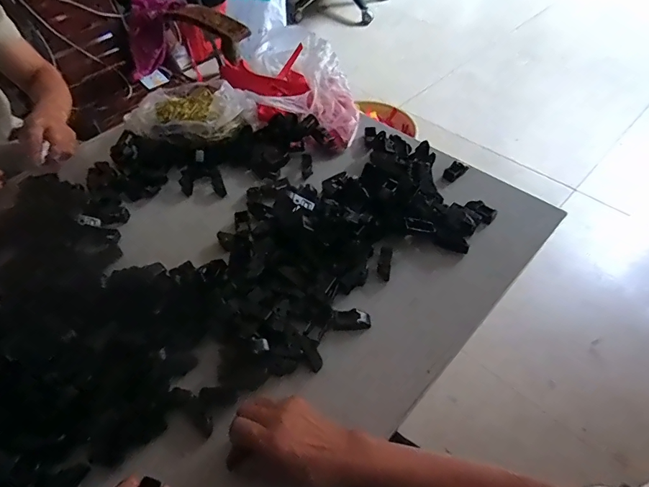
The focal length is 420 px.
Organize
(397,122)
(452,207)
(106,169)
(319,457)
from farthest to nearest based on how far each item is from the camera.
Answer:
1. (397,122)
2. (106,169)
3. (452,207)
4. (319,457)

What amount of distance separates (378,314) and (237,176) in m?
0.365

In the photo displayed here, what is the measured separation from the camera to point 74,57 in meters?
1.327

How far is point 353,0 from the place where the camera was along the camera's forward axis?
222.5 cm

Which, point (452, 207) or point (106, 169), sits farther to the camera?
point (106, 169)

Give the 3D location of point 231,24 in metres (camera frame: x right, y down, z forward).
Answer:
(-0.278, -0.653, 1.237)

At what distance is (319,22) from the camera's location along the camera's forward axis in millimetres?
2412

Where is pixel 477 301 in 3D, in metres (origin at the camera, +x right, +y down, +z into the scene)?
(0.213, 0.081, 0.578)

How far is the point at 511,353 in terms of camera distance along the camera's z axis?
1.072m

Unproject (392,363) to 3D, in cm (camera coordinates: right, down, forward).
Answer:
(8.6, 15.1, 52.2)

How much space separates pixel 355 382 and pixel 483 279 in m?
0.242

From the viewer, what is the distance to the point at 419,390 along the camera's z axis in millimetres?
504

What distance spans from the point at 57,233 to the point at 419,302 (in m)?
0.550

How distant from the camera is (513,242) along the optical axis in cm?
62.9

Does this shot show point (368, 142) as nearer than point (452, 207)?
No

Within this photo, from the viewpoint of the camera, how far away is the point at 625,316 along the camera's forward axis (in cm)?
127.3

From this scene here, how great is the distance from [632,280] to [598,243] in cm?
14.7

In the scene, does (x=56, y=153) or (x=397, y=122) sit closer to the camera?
(x=56, y=153)

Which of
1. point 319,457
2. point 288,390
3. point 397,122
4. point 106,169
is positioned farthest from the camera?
point 397,122

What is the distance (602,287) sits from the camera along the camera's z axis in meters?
1.321

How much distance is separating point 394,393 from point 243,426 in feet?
0.615

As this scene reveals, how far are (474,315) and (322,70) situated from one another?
510mm

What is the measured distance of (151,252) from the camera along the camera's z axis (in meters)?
0.638
